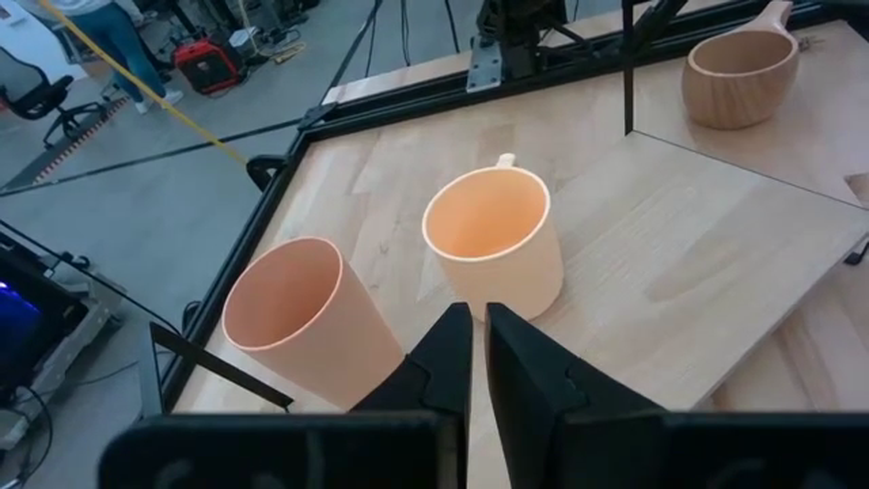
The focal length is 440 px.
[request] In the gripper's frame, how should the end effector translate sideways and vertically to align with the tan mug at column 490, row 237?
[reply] Right: 3.0 cm and down: 5.3 cm.
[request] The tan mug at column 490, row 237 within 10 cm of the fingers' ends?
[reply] No.
